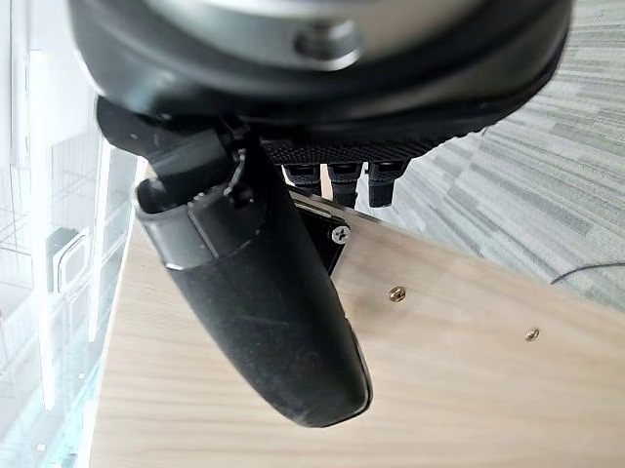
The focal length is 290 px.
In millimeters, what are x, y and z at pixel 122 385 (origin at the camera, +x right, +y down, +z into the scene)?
(-68, 52, 107)

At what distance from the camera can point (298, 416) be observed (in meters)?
0.075

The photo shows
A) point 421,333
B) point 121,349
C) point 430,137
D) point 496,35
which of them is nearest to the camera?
point 496,35

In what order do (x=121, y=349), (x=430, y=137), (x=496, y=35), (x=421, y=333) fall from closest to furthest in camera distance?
1. (x=496, y=35)
2. (x=430, y=137)
3. (x=121, y=349)
4. (x=421, y=333)

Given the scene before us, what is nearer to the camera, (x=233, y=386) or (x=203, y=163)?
(x=203, y=163)

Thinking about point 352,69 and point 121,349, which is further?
point 121,349

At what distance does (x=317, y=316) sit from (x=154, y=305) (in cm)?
5.9

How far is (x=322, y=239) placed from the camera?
106 millimetres

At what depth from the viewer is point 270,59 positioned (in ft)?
0.146

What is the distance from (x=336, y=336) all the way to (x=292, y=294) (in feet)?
0.061

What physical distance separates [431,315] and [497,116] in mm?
96

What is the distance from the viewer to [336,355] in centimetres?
7.4

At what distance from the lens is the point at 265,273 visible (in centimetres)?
6.1

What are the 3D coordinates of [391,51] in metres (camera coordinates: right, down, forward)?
(0.011, -0.028, 0.042)

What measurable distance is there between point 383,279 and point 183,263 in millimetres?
83

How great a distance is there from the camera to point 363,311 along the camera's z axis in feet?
0.400

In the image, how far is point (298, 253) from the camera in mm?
66

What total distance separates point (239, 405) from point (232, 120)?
0.378ft

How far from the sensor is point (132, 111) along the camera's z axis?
0.184ft

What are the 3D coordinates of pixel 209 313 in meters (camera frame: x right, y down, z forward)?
(-0.021, 0.015, 0.062)

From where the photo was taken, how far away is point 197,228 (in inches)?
2.18

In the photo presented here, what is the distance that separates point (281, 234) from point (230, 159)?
0.018 metres

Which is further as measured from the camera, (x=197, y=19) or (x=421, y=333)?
(x=421, y=333)
